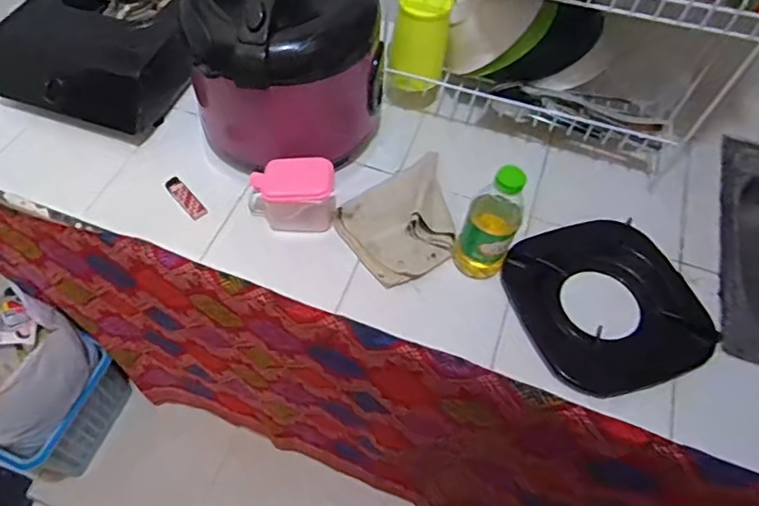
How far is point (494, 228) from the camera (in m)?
0.619
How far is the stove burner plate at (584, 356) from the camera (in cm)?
66.4
